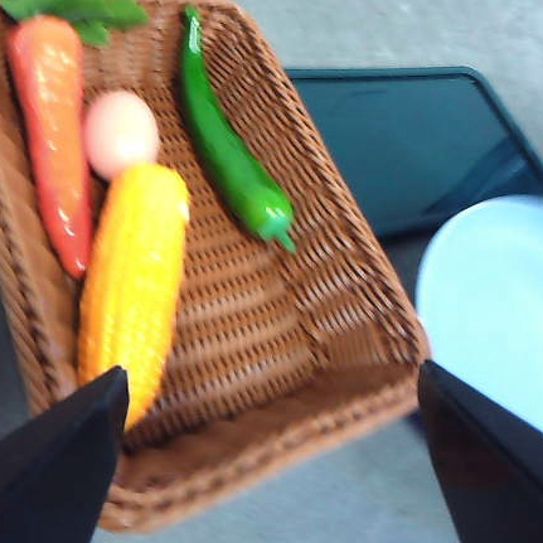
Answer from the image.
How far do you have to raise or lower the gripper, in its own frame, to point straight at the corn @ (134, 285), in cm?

down by 4.5 centimeters

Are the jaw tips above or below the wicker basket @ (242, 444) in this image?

above

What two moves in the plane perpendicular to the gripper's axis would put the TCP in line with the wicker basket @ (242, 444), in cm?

left by 1.6 centimeters, down by 10.6 centimeters

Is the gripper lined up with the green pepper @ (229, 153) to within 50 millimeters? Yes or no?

yes

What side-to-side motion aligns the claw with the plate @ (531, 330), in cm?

right by 19.1 centimeters

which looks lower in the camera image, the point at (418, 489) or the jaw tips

the point at (418, 489)

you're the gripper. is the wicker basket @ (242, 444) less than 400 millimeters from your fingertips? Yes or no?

yes

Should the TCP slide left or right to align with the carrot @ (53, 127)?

left

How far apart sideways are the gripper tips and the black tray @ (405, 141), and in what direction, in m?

right by 0.112 meters

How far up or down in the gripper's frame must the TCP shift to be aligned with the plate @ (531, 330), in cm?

down by 14.3 centimeters

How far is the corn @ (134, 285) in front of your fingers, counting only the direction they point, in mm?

145 millimeters

